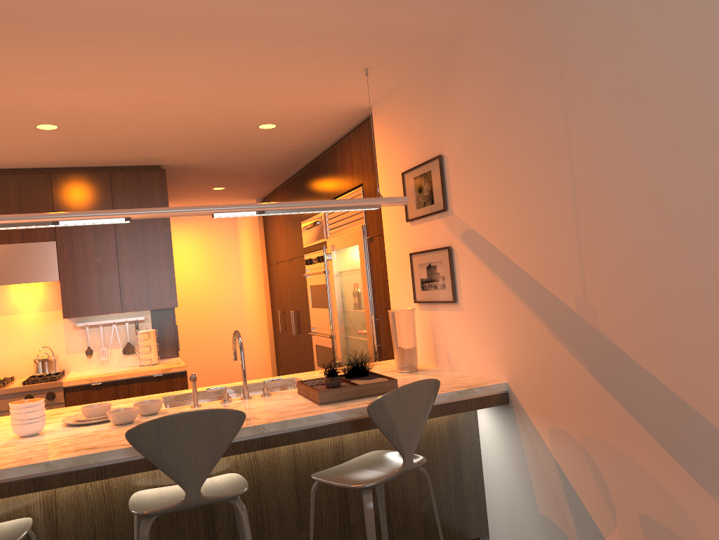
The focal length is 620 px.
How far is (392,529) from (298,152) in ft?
10.9

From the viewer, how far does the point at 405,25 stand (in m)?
2.85

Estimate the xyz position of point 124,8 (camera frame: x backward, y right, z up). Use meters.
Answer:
(-2.42, -0.91, 1.02)

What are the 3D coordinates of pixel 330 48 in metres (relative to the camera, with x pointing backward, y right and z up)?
(-3.04, -0.14, 1.08)

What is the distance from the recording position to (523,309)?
2730 mm

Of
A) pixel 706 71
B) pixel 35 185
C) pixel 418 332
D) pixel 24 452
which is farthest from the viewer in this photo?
pixel 35 185

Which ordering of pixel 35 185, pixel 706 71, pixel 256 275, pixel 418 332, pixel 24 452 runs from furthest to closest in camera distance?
pixel 256 275 → pixel 35 185 → pixel 418 332 → pixel 24 452 → pixel 706 71

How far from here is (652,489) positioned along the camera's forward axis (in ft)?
6.96

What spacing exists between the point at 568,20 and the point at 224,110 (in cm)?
228

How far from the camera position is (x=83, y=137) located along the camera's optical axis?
4.21 m

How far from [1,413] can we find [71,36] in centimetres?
305

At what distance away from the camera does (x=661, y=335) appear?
2.03 m

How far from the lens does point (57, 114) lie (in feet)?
12.1

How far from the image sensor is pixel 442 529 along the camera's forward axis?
308 cm

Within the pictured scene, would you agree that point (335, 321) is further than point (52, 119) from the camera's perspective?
Yes

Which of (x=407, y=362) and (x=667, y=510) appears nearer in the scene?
(x=667, y=510)

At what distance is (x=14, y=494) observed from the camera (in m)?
2.18

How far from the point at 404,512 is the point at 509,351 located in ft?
3.09

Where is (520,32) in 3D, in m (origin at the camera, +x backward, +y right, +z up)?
(-2.59, 0.67, 0.98)

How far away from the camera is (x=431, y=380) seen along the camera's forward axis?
8.03 feet

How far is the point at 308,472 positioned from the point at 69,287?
309 cm

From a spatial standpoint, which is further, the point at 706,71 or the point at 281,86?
the point at 281,86

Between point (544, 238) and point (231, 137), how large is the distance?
2792 millimetres
